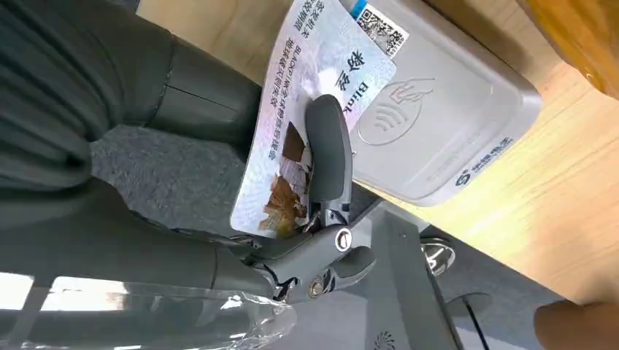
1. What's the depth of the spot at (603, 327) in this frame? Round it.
41 cm.
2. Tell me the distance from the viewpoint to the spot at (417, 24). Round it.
Maybe 14 cm.
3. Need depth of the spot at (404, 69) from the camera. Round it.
It's 15 cm away.
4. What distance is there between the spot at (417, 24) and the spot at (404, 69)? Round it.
I'd say 2 cm.
